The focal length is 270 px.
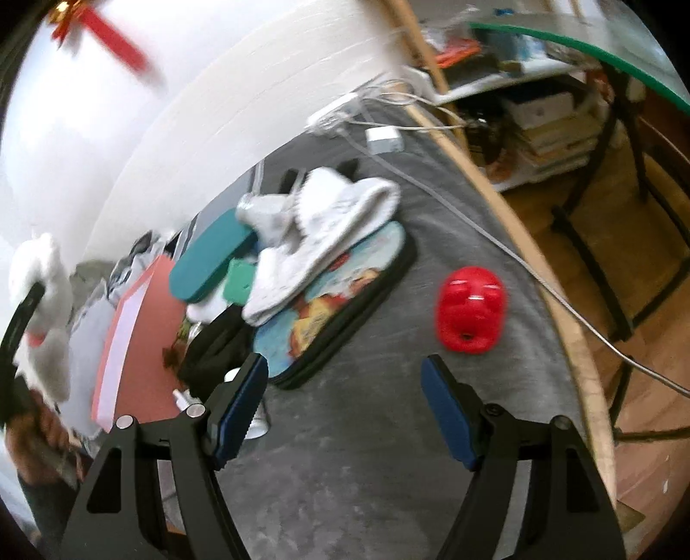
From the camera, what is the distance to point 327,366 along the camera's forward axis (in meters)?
0.232

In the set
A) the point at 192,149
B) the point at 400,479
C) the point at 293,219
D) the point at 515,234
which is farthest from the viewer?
the point at 192,149

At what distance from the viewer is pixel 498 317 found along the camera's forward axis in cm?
16.1

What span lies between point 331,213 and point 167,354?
1.078ft

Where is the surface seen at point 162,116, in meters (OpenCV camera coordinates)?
(-0.544, -0.524, 0.518)

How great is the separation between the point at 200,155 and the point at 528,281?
868mm

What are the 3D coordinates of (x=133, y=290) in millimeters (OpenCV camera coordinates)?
(-507, -4, 485)

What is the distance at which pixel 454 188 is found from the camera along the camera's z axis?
0.858ft

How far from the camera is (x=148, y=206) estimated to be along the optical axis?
2.507ft

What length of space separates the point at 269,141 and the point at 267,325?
24.48 inches

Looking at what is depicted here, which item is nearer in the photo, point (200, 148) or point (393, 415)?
point (393, 415)

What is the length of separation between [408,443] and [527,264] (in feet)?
0.571

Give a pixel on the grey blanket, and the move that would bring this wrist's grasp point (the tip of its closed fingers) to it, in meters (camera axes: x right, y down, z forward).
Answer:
(345, 474), offset (-0.002, 0.103, 0.041)

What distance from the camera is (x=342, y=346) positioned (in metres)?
0.236

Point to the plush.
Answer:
(39, 276)

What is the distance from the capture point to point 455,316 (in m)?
0.173

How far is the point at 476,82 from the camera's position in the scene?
37.7cm

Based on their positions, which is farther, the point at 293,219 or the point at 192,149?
the point at 192,149

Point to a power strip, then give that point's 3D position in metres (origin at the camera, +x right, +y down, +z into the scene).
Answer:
(337, 114), at (-0.019, -0.358, 0.452)

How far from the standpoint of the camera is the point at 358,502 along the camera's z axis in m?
0.152

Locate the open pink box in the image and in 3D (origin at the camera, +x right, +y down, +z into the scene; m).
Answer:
(138, 340), at (-0.311, 0.072, 0.306)

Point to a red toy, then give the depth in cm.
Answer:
[471, 316], 16.5 cm

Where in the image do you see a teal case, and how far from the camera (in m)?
[207, 263], 0.295 m
